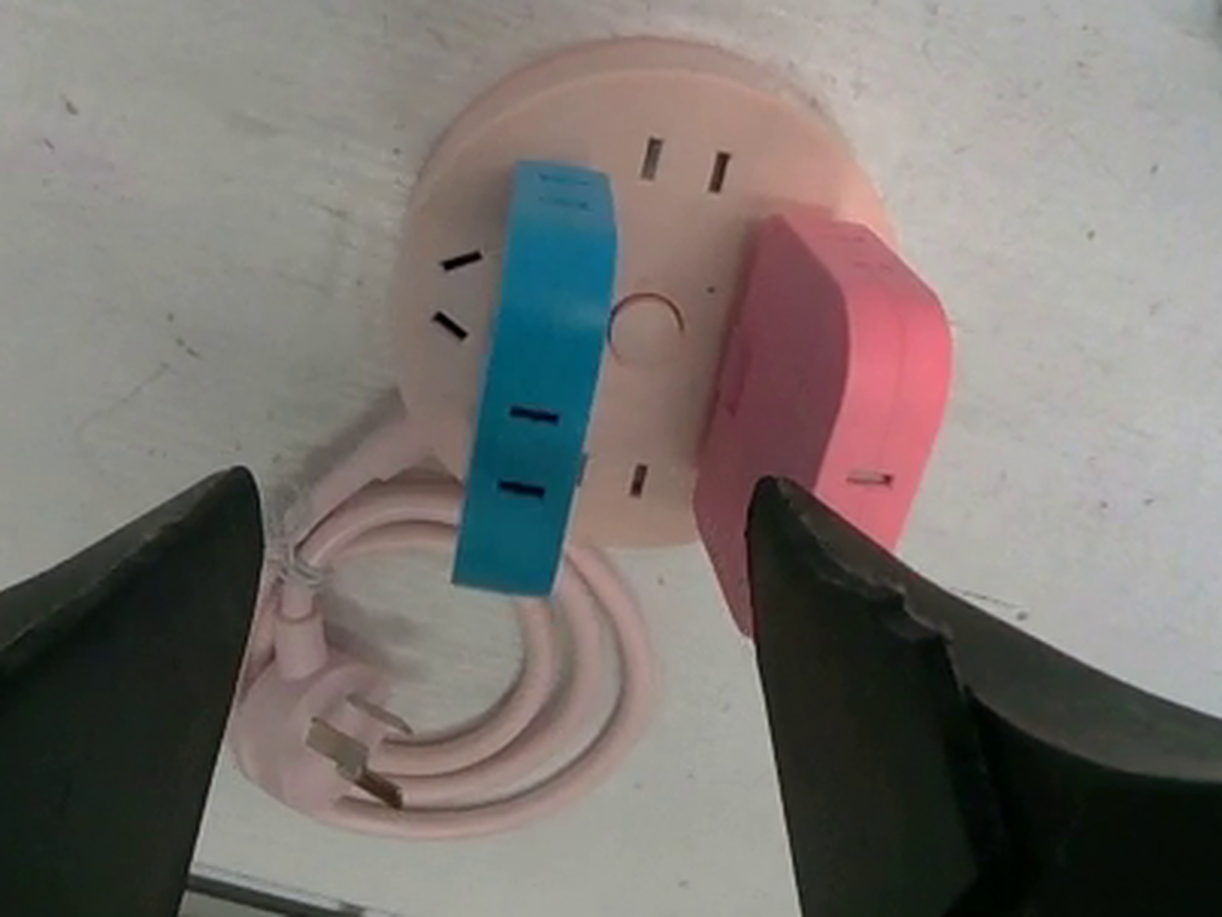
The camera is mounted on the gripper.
> If the round pink plastic socket hub were nudged slightly to the right from the camera's view, would the round pink plastic socket hub and the pink-red plug at <830, 397> end up further apart or closer together?
closer together
> Which would be the incorrect pick if the instruction was 'take the one on the right in this view', the pink-red plug at <830, 397> or the round pink plastic socket hub?
the round pink plastic socket hub
> Ranking the objects by how close they appear to the image's bottom edge, closest first, does the blue rectangular plug at <533, 370> rank above the round pink plastic socket hub?
yes
> Were the photo printed and hung upside down on a wall, which of the round pink plastic socket hub or the pink-red plug at <830, 397> would be seen nearer the floor?
the round pink plastic socket hub
